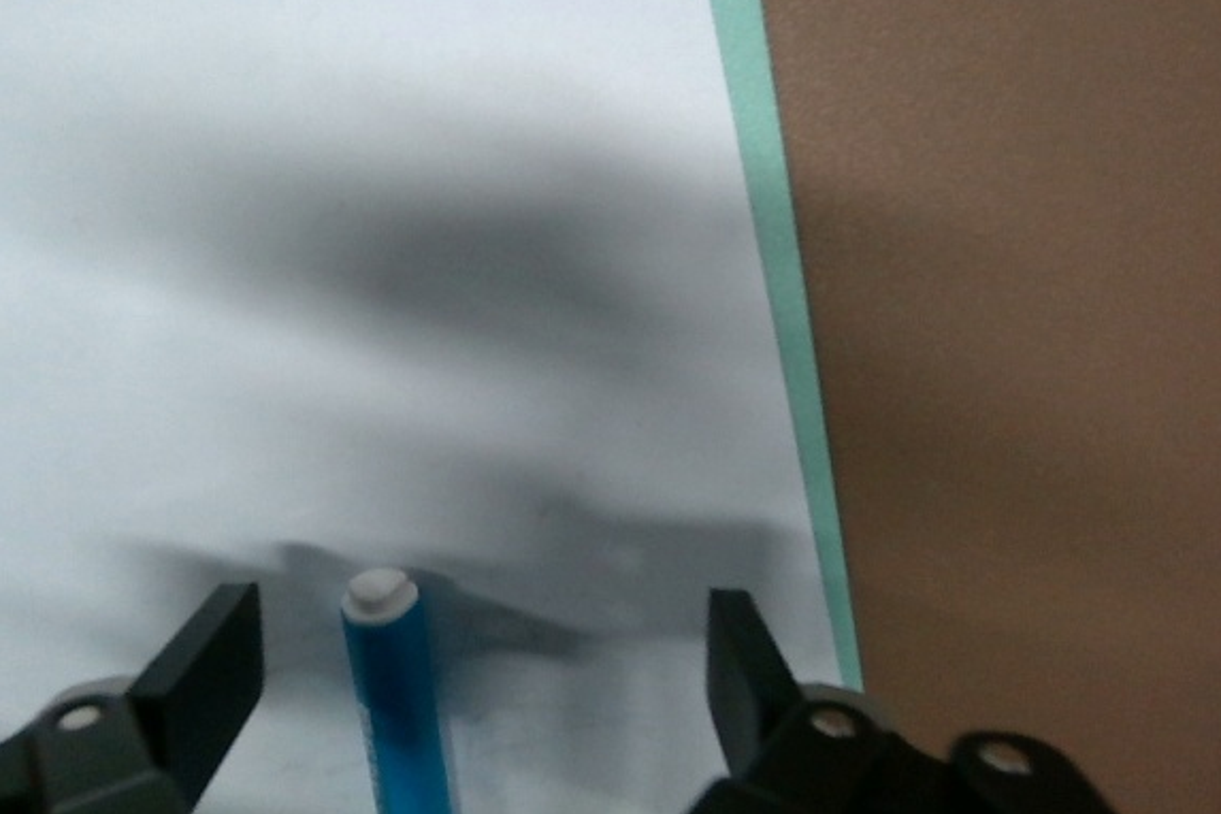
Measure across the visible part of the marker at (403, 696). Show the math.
Actual size ≈ 1.5 cm
Edge pixels: (360, 703), (436, 692)
Size in the image = sqrt((436 - 360)^2 + (703 - 692)^2) = 77 px
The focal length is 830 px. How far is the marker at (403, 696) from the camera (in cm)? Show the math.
Distance = focal length * actual size / size in the image = 830 * 1.5 / 77 = 16.2 cm
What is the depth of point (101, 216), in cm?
15.4
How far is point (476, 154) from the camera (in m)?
0.152
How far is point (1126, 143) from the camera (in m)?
0.154
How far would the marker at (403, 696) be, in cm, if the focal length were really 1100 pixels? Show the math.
Distance = focal length * actual size / size in the image = 1100 * 1.5 / 77 = 21.4 cm
